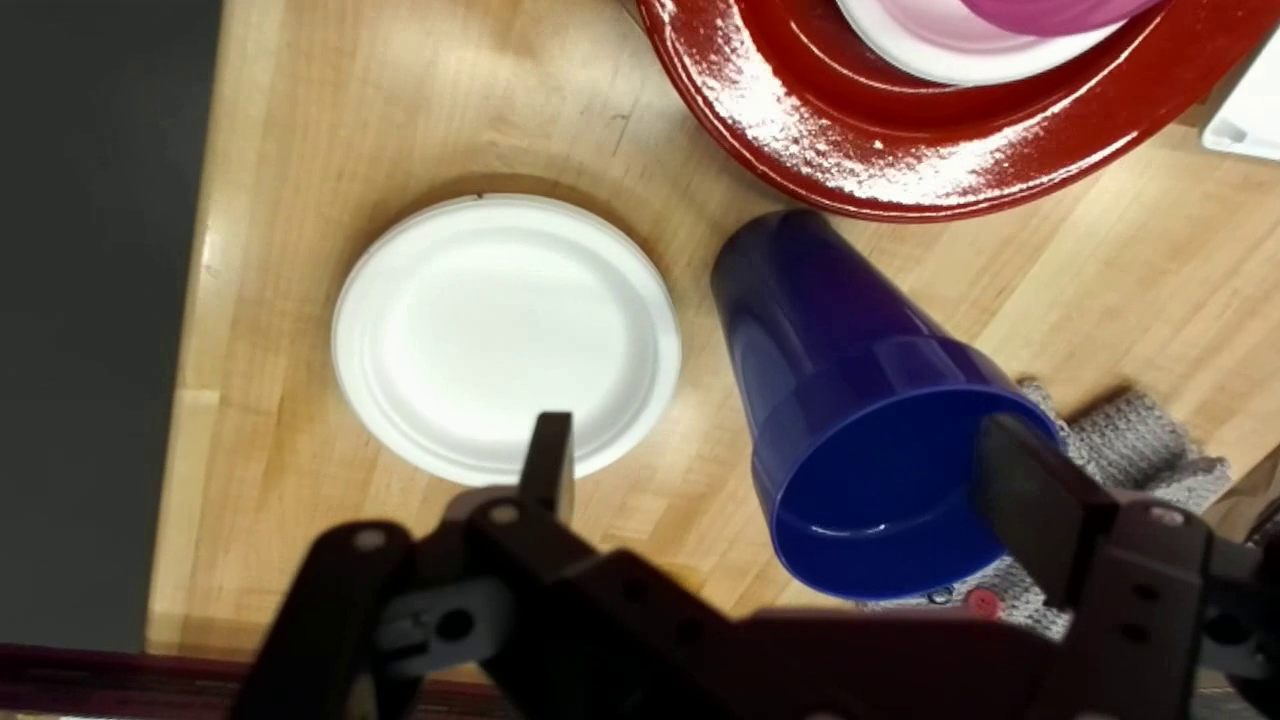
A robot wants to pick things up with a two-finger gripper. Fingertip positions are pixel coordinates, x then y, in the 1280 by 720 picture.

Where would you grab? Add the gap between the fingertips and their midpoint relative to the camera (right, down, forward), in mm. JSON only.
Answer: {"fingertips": [[748, 532], [986, 484]], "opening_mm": 87, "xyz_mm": [81, 54, 264]}

